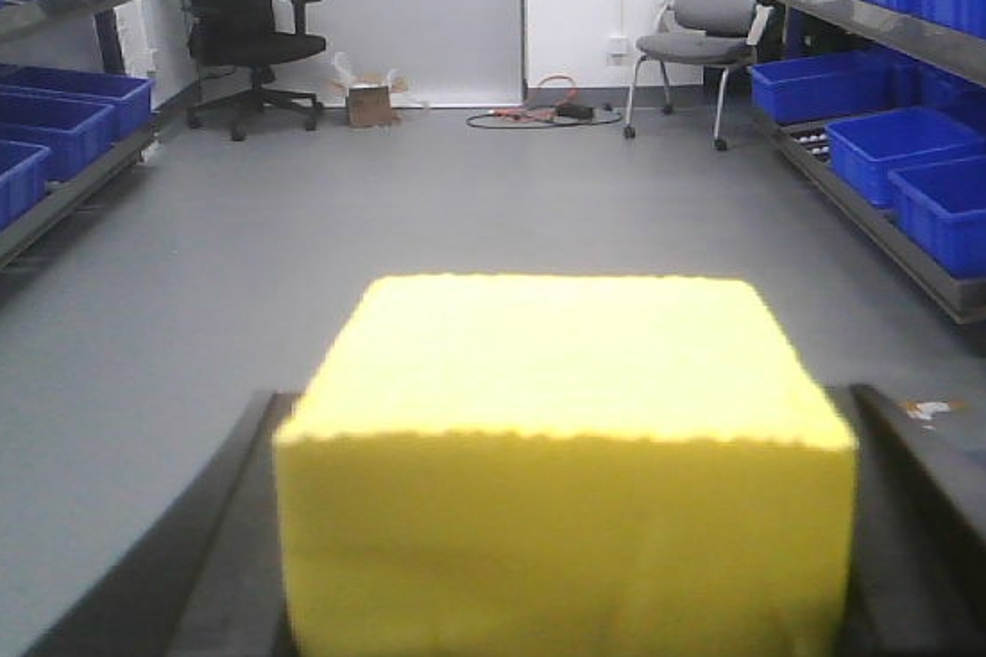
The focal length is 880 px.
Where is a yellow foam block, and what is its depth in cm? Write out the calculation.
Pixel: (566, 453)
Opposite edges: (276, 469), (854, 469)
Apparent size = 854 - 276 = 578 px
Real size: about 4.8 cm
Distance = focal length * real size / apparent size = 880 * 4.8 / 578 = 7.3 cm
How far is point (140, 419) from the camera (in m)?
1.915
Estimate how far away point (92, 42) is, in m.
3.516
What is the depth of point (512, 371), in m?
0.081
